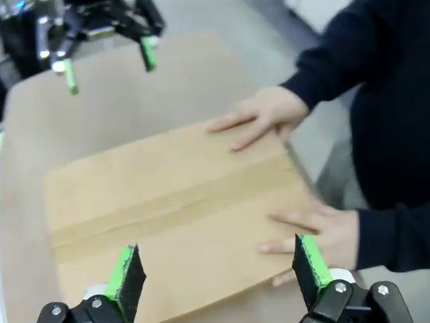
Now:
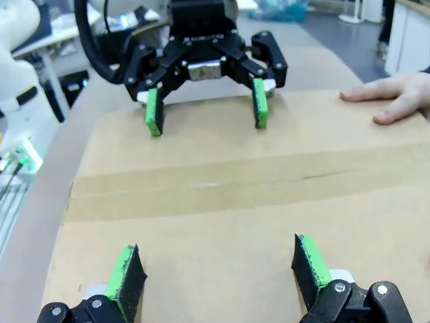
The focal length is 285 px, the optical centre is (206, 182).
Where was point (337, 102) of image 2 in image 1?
[205, 133]
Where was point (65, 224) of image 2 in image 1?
[60, 269]
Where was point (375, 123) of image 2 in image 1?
[233, 153]
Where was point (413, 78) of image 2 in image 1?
[269, 106]
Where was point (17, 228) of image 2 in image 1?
[3, 260]
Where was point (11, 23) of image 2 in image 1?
out of view
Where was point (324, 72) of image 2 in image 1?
[209, 64]
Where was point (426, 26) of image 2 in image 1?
out of view
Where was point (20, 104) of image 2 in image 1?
out of view
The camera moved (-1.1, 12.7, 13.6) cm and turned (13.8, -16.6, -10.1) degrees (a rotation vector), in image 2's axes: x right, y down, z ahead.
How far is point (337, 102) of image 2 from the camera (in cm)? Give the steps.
Match in image 1: (205, 133)
Lens distortion: too large to triangulate
Depth ~ 26.4 cm
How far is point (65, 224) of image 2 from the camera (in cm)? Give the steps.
Match in image 1: (60, 269)
Lens distortion: too large to triangulate
Depth ~ 17.9 cm
